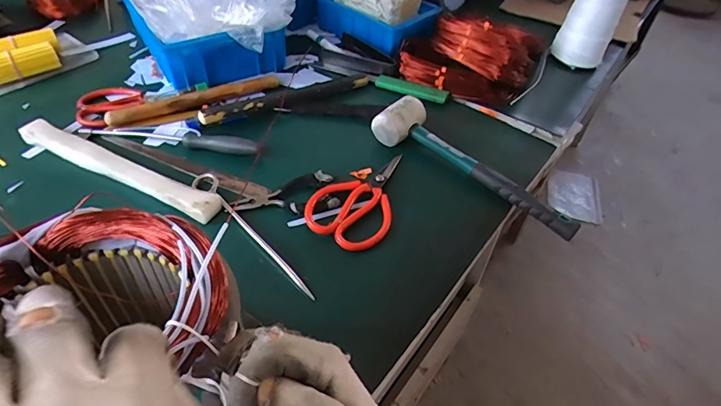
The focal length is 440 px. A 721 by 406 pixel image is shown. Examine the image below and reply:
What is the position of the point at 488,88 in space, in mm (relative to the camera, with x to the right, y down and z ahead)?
(194, -174, 668)

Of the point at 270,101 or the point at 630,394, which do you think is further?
the point at 630,394

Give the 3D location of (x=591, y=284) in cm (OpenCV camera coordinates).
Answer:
(71.7, 25.4, 136.9)

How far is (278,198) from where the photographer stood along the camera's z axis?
20.13 inches

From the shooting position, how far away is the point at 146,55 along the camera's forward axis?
2.329 ft

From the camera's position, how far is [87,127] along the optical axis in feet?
1.934

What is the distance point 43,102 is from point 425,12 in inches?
23.92

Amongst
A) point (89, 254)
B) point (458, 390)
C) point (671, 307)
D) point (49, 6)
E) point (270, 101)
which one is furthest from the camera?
point (671, 307)

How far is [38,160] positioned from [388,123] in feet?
1.446

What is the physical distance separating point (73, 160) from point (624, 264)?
1537 mm

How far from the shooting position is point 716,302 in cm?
136.6

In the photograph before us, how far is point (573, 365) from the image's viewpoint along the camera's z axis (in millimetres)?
1185

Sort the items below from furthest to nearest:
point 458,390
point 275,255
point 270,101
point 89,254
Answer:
point 458,390 → point 270,101 → point 275,255 → point 89,254

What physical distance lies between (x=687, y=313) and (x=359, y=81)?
4.106 feet

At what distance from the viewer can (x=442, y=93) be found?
0.662 m

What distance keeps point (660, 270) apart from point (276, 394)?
1.579 metres

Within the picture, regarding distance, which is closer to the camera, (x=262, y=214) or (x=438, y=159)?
(x=262, y=214)

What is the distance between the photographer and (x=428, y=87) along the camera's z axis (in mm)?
679

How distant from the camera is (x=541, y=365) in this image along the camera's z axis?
1.185 meters

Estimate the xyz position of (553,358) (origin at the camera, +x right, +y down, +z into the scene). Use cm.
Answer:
(52.7, 42.5, 120.0)

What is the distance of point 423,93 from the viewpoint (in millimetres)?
679

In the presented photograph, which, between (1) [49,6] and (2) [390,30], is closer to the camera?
(2) [390,30]

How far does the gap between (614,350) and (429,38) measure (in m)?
1.036
